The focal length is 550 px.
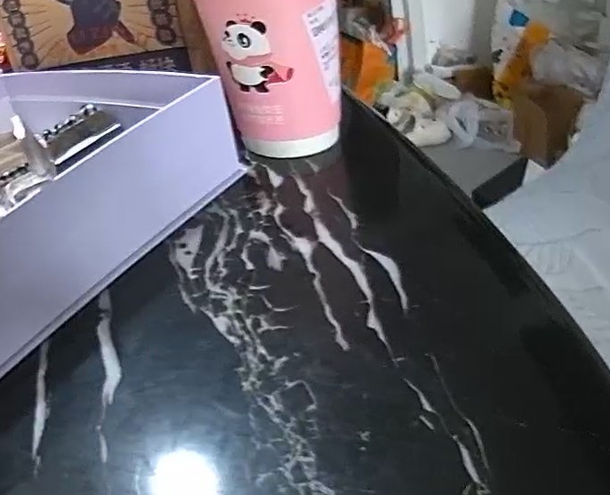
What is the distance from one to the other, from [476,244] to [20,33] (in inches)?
13.62

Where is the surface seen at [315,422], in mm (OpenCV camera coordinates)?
(5, 56, 174)

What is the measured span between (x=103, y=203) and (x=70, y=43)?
0.681 feet

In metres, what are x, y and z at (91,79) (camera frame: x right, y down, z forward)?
(-0.129, -0.114, 0.325)

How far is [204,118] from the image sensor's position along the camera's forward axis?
26.9 centimetres

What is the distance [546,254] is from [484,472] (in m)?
0.557

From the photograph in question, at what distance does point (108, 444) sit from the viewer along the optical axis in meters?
0.168

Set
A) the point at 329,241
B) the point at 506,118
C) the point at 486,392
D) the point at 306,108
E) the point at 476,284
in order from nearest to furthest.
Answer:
the point at 486,392 → the point at 476,284 → the point at 329,241 → the point at 306,108 → the point at 506,118

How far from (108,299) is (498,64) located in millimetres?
2041

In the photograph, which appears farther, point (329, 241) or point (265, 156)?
point (265, 156)

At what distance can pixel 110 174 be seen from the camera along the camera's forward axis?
0.225 m

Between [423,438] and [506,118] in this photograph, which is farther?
[506,118]

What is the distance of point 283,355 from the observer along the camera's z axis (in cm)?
19.8

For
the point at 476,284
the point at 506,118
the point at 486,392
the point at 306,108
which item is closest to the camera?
the point at 486,392

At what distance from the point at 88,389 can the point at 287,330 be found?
0.261ft

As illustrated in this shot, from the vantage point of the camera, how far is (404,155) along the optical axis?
312 mm

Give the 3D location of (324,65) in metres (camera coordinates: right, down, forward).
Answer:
(0.015, -0.098, 0.287)

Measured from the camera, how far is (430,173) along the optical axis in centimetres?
29.5

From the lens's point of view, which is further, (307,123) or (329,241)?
(307,123)

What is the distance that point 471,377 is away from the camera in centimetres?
18.6

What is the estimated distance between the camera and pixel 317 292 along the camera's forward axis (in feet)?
0.735

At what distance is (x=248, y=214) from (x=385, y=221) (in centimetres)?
6.7

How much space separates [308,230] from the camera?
25.8 cm
